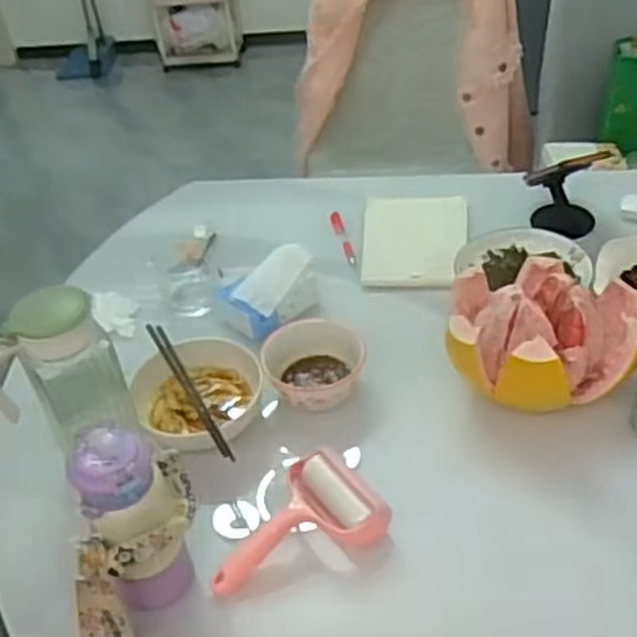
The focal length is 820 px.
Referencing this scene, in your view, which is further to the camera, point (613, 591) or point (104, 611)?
point (613, 591)

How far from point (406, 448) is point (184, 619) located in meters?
0.32

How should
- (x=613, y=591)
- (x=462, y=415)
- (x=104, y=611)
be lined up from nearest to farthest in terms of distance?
(x=104, y=611) → (x=613, y=591) → (x=462, y=415)

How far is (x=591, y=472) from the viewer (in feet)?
2.99

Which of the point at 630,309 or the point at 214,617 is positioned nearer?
the point at 214,617

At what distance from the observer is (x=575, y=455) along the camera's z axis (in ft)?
3.03

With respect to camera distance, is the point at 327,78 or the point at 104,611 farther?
the point at 327,78

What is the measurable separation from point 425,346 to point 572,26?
1012 mm

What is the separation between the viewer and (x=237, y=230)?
124.5 cm

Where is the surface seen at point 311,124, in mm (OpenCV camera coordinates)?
(-17, -421, 1820)

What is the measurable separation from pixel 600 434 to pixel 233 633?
1.512 feet

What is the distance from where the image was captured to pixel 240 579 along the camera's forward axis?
0.81 meters

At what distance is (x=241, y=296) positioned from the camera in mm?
1057

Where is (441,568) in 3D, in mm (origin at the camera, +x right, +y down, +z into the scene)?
(137, 279, 900)

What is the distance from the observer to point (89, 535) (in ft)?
2.34

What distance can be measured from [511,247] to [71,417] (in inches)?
25.26

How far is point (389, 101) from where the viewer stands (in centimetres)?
176.0

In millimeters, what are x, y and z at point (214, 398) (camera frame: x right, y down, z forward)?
(-120, 92, 937)

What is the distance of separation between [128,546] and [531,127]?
1418 millimetres

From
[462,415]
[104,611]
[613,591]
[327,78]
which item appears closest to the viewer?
[104,611]

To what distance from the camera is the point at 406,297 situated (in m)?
1.11

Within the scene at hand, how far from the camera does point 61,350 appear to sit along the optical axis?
0.80 m

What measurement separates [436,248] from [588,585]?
0.50m
